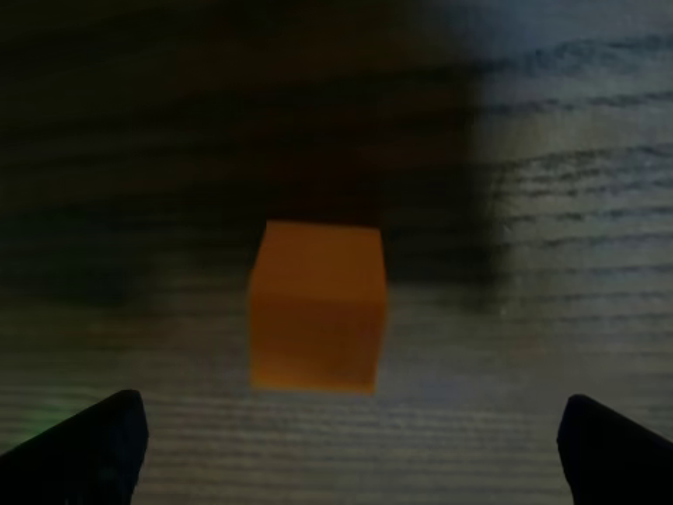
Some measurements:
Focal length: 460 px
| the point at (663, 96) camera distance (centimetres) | 8.6 |
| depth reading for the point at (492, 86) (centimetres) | 8.6 |
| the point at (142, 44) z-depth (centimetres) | 8.3 |
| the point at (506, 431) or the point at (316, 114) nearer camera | point at (316, 114) |
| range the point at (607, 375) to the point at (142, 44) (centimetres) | 14.0 |
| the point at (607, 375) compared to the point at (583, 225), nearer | point at (583, 225) |
